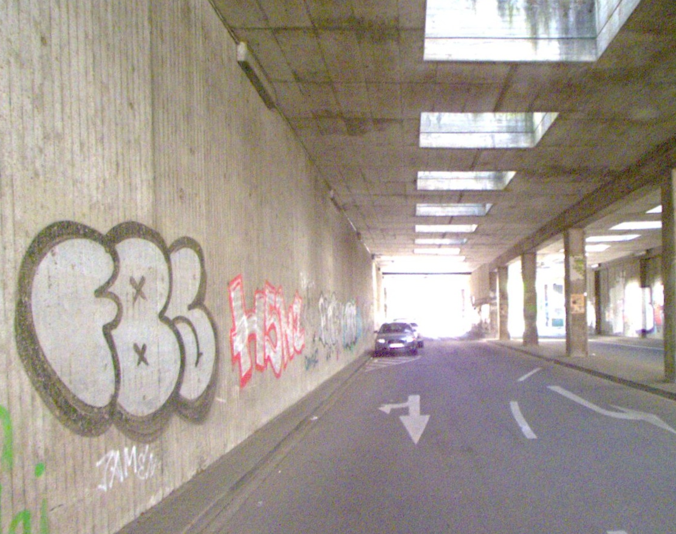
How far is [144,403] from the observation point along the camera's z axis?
4559mm

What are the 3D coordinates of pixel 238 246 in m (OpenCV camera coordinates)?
(-1.17, -0.22, 7.16)

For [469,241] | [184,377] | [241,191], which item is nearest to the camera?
[184,377]

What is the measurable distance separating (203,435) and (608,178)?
1115 cm

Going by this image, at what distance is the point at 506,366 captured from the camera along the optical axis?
16.4 m

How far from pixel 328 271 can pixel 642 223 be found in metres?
14.4

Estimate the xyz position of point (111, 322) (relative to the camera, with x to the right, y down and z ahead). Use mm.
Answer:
(-1564, 411, 4176)

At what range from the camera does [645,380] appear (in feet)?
35.9

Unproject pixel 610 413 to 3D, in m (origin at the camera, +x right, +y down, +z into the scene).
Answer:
(4.45, 2.37, 8.29)

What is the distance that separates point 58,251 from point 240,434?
3.88 m

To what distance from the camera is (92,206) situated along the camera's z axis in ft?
13.3

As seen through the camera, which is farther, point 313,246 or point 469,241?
point 469,241

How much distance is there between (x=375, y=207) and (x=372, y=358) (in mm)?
7368

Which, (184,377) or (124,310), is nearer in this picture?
(124,310)

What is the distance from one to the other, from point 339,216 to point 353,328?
4.68 metres

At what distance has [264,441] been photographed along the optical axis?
7.39m

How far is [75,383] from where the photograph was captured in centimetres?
372

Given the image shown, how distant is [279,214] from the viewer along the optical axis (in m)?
9.34

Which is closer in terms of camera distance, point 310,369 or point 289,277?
point 289,277

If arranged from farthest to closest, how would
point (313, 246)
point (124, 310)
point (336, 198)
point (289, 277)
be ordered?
point (336, 198) > point (313, 246) > point (289, 277) > point (124, 310)

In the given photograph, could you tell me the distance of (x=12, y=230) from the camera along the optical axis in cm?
329

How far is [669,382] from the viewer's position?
31.8 feet

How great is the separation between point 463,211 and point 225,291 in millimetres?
13306
